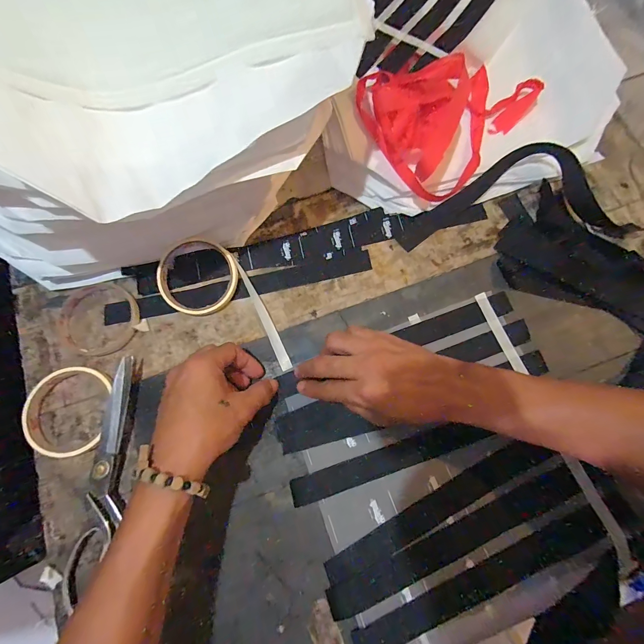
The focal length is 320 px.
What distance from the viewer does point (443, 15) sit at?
411 millimetres

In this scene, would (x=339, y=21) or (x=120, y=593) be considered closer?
(x=120, y=593)

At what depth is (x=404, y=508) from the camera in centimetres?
31.0

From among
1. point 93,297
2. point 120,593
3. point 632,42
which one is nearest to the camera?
point 120,593

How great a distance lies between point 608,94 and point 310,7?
1.158 feet

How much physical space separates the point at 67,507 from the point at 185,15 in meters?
0.460

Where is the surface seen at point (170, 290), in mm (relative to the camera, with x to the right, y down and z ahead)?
(-177, -37, 374)

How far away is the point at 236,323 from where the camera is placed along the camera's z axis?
0.367 metres

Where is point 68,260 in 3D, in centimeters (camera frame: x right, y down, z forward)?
(-27.6, -6.7, 34.9)

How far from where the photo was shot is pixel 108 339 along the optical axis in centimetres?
36.3

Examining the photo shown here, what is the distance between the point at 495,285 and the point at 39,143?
439 millimetres

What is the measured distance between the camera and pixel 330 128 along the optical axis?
0.387 m

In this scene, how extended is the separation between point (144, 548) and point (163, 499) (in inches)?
1.11

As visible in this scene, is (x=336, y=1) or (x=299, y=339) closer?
(x=336, y=1)

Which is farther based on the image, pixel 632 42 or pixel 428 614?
pixel 632 42

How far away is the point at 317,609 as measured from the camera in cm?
28.9

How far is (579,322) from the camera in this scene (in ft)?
1.167

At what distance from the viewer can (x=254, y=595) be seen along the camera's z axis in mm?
297

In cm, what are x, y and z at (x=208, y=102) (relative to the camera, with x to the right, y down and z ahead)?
(-9.3, -18.0, 26.4)

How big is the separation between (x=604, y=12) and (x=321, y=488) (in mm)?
1368

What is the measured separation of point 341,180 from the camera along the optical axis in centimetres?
39.4

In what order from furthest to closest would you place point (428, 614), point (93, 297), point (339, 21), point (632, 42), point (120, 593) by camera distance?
point (632, 42), point (93, 297), point (428, 614), point (339, 21), point (120, 593)

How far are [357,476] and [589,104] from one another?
1.622 ft
